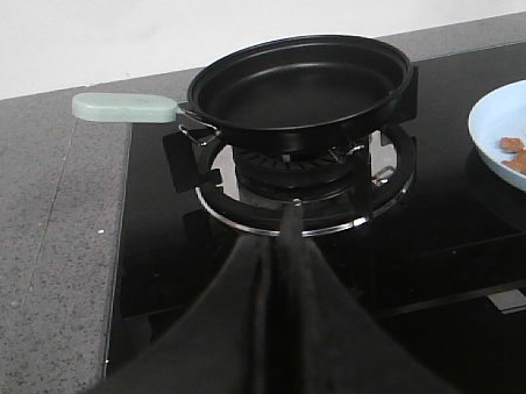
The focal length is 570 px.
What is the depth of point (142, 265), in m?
0.39
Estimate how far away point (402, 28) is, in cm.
71.9
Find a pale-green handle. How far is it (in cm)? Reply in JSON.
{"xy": [92, 106], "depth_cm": 34.4}
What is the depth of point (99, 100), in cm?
35.1
